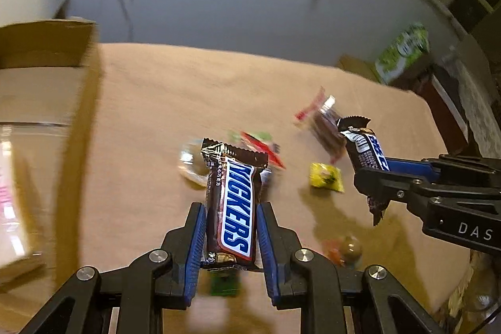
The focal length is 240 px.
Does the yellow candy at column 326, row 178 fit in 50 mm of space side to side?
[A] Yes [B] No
[A]
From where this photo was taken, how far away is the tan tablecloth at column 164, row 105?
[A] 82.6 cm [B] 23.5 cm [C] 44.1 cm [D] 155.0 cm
[B]
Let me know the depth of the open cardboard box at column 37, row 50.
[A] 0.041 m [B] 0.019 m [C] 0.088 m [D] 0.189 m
[D]
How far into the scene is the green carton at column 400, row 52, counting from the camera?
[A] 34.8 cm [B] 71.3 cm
[B]
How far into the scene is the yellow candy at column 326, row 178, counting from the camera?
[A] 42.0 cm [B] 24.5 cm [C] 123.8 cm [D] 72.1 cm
[B]
